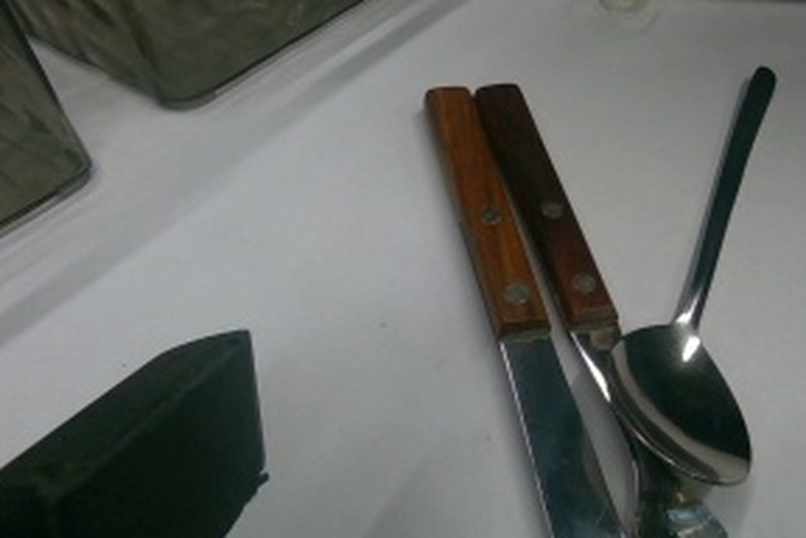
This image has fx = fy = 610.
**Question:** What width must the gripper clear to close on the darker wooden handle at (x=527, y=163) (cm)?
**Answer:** 1.4cm

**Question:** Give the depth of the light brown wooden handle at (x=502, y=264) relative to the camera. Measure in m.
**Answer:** 0.155m

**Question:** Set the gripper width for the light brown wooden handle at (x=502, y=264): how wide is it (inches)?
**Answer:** 0.6in

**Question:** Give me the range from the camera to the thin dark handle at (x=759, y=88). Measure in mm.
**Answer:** 225mm

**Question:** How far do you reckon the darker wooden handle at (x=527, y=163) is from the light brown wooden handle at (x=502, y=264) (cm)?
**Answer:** 4.0cm

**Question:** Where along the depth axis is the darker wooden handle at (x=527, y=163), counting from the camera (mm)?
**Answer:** 179mm

